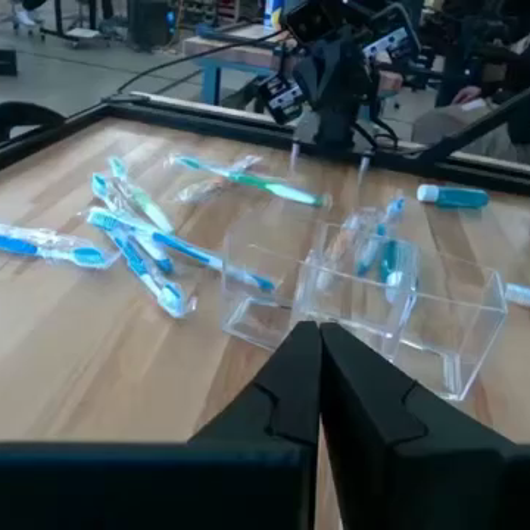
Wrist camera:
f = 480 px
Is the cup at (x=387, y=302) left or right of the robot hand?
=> right
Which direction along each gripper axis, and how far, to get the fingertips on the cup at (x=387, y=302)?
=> right 89 mm; down 114 mm; forward 285 mm
